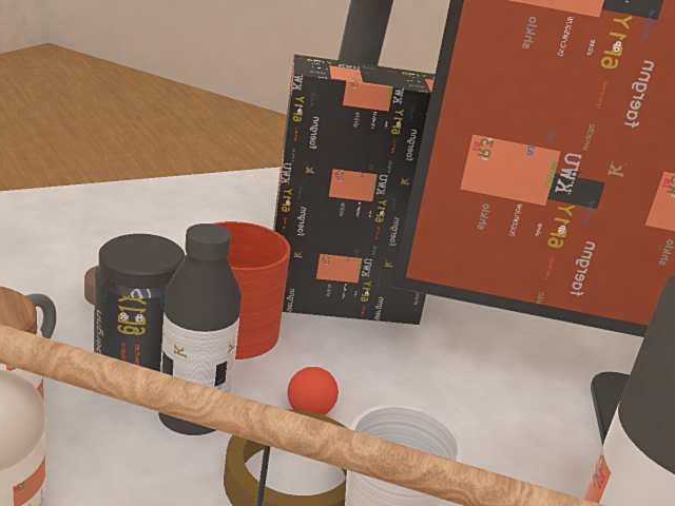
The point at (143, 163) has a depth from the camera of 277cm.
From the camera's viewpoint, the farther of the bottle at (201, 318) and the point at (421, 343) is the point at (421, 343).
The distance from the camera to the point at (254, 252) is 75cm.
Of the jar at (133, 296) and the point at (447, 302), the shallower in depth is the jar at (133, 296).
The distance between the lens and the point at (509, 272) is 63cm.
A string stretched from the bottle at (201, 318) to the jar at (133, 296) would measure 8cm.
